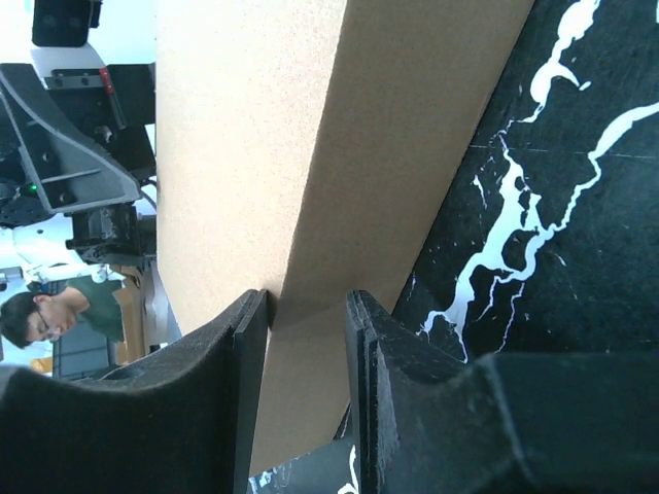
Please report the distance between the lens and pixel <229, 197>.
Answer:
~161 mm
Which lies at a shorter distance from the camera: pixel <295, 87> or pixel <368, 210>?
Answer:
pixel <295, 87>
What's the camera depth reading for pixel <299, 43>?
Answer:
~104 mm
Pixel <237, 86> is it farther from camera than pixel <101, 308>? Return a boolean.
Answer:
false
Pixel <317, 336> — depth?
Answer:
~159 mm
